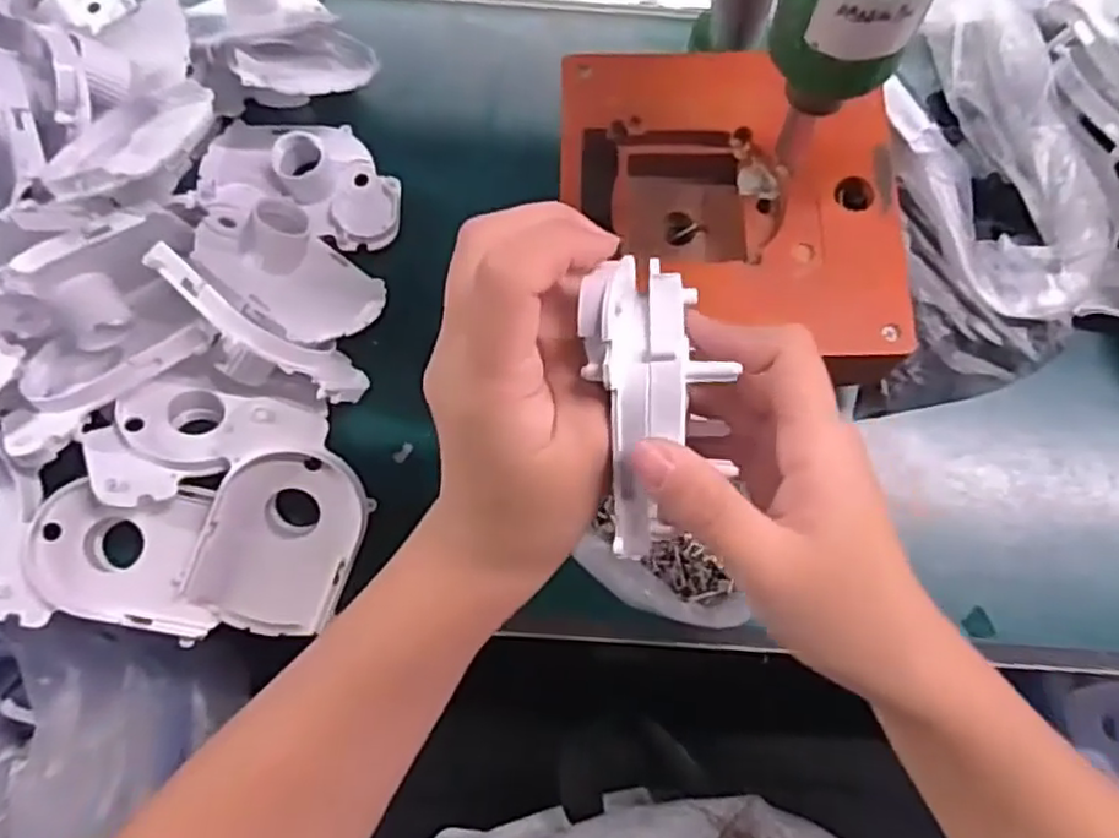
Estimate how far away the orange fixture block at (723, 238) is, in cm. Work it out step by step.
Edges: (559, 199), (896, 199)
Actual size ≈ 15.6 cm
Size in pixels = 896 - 559 = 337 px
Focal length ≈ 820 px
Depth = focal length · actual size / size in pixels = 820 · 15.6 / 337 = 38.0 cm
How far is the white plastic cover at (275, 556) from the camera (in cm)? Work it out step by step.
Edges: (325, 451), (258, 634)
Actual size ≈ 8.8 cm
Size in pixels = √((325 - 258)² + (634 - 451)²) = 195 px
Depth = focal length · actual size / size in pixels = 820 · 8.8 / 195 = 37.0 cm
